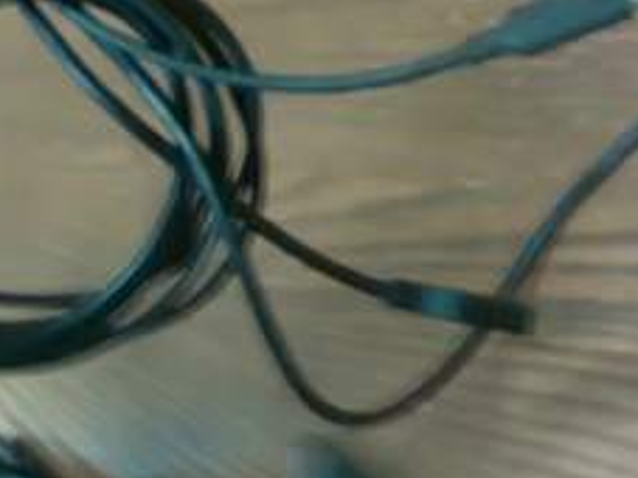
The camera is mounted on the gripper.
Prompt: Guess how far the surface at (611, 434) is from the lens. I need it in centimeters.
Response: 30.3 centimeters

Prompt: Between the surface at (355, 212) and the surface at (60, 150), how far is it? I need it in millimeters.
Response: 328 millimeters

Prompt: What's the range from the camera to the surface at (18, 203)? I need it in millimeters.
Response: 695 millimeters

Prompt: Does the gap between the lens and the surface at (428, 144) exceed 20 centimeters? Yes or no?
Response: yes

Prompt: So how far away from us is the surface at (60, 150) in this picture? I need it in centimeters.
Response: 65.7 centimeters

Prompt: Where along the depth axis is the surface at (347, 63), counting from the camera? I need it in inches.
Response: 17.1 inches

